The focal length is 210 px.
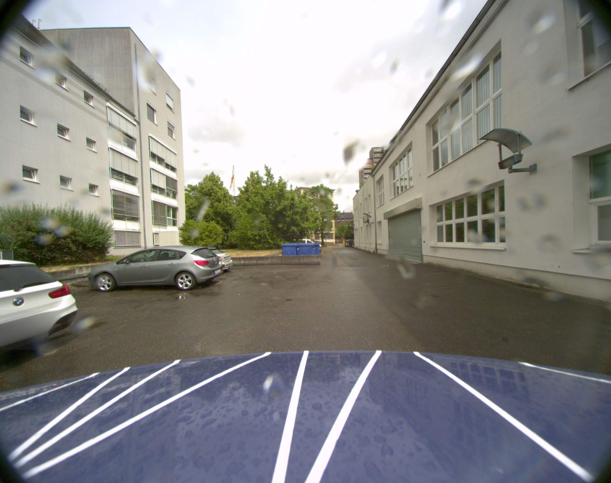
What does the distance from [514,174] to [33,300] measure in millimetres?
9931

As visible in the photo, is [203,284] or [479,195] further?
[479,195]

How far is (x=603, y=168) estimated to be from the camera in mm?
4685

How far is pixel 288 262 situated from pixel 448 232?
8.31m

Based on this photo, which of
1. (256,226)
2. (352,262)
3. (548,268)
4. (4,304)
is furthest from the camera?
(256,226)

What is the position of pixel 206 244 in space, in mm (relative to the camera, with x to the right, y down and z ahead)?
(-9983, 97, 21345)

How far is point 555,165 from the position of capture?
5.10 metres

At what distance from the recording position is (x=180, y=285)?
7059 mm

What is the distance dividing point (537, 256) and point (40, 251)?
16.5 metres

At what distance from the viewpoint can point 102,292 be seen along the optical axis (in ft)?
23.4

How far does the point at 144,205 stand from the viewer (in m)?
19.4

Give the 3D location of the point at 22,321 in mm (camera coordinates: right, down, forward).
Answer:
(-3750, 1020, 2829)

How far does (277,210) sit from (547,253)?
17448mm

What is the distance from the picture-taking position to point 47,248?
27.3 feet

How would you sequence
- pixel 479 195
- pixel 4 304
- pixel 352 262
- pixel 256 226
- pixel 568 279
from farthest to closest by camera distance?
1. pixel 256 226
2. pixel 352 262
3. pixel 479 195
4. pixel 568 279
5. pixel 4 304

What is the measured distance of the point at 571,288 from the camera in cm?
488

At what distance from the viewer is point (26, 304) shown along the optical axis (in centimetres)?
289

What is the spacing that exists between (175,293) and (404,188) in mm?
15014

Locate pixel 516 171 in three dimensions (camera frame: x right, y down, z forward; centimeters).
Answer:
(596, -206, 611)

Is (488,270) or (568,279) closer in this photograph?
(568,279)

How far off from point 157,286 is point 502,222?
37.9ft

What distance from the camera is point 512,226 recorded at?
6.32 m

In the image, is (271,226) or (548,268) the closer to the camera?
(548,268)
